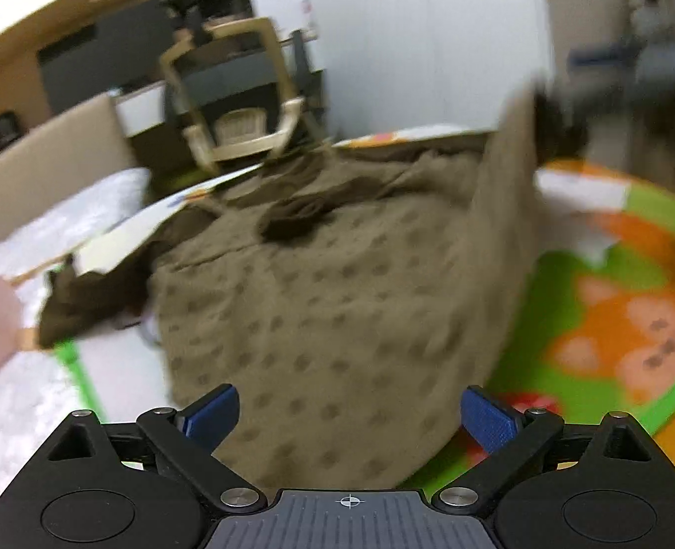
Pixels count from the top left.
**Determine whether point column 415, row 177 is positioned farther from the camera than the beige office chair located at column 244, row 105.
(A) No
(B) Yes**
A

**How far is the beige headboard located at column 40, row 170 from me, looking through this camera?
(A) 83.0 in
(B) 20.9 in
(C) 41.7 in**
C

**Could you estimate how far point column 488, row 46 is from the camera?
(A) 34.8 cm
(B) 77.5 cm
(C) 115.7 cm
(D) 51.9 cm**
B

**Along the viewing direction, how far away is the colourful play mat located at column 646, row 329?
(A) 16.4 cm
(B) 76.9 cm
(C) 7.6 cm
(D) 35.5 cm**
A

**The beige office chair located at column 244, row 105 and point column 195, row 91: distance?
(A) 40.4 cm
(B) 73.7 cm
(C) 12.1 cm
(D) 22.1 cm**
D

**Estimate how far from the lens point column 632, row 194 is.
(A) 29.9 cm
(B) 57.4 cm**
A

